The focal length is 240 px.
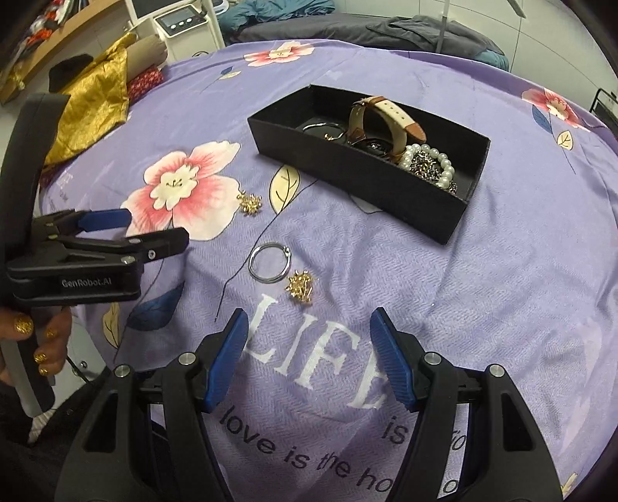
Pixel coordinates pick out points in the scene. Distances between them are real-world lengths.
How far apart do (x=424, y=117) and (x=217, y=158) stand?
20.7 centimetres

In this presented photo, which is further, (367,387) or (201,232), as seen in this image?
(201,232)

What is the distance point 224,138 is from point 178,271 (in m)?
0.171

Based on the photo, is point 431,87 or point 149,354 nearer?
point 149,354

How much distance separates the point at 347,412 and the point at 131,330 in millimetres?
162

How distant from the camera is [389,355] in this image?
0.088m

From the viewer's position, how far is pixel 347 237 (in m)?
0.155

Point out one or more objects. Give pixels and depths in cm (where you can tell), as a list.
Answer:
- black open box [347, 169]: 16.1 cm
- white machine [181, 21]
- pearl bracelet [428, 161]
- gold spiky earring [299, 286]: 14.1 cm
- thin bangle [322, 129]
- red patterned roll [144, 83]: 41.1 cm

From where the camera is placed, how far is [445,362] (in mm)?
69

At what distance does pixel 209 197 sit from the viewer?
0.195m

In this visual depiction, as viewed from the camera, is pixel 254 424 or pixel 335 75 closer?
pixel 254 424

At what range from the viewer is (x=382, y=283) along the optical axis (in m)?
0.133

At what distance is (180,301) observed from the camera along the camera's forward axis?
148 mm

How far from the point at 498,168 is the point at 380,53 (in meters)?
0.392

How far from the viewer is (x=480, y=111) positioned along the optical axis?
8.64 inches

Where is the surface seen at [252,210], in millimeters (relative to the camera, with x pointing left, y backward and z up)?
(44, -182, 31)

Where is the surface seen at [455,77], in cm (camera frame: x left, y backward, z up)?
(-26.5, -28.0, 31.1)

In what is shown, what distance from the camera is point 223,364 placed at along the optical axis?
79mm
